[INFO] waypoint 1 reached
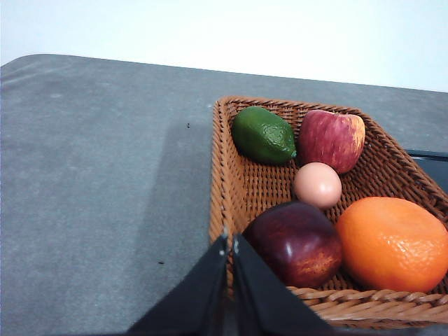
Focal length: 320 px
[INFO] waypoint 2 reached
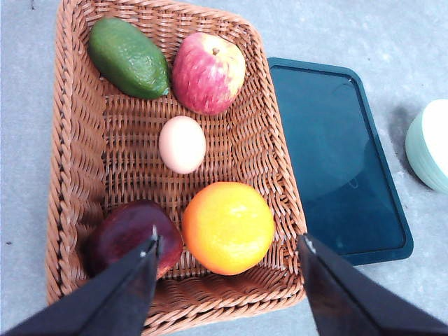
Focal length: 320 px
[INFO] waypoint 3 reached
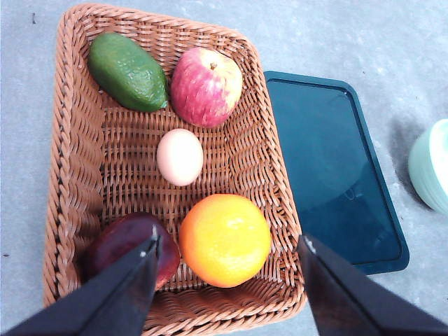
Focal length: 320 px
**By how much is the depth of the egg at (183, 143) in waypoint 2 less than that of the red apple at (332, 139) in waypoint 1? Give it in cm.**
4.9 cm

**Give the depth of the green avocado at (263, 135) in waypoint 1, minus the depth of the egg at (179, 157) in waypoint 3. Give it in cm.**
6.2 cm

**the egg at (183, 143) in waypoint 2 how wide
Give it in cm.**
approximately 4.2 cm

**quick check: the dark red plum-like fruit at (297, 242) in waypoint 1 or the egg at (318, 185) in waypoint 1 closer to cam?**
the dark red plum-like fruit

